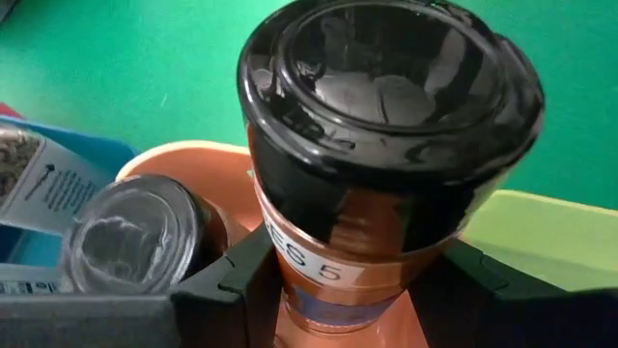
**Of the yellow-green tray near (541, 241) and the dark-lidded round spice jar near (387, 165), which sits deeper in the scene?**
The yellow-green tray.

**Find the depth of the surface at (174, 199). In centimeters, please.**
9.3 centimeters.

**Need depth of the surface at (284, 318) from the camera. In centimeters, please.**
16.8 centimeters.

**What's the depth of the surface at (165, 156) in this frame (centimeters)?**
13.5 centimeters.

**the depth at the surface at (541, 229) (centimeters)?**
15.3 centimeters.

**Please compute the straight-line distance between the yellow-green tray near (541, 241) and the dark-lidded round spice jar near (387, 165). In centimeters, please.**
16.4 centimeters.

